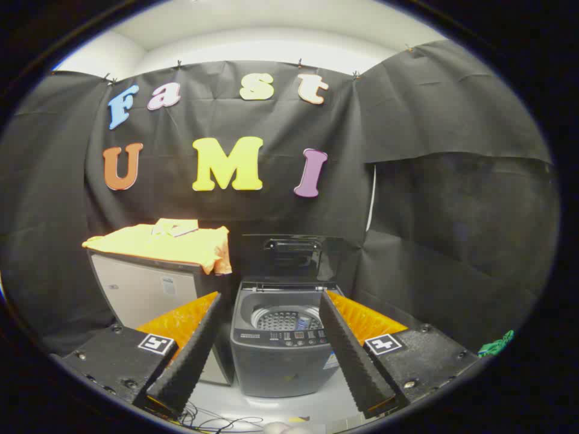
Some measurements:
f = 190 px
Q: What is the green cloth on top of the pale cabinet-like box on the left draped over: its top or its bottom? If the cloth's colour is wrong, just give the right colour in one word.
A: Orange
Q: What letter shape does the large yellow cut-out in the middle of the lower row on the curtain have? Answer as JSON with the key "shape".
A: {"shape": "M"}
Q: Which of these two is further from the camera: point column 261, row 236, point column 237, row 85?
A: point column 237, row 85
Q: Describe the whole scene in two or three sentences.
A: A fisheye view shows a gripper with two dark, orange-backed fingers reaching towards a dark top-loading washing machine with its lid open. To its left stands a pale, box-shaped appliance or cabinet with an orange cloth draped over the top. Black curtains hang behind them, decorated with large colourful letters.
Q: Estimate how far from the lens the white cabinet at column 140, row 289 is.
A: 34 cm
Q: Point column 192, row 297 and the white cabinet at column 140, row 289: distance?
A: 15 cm
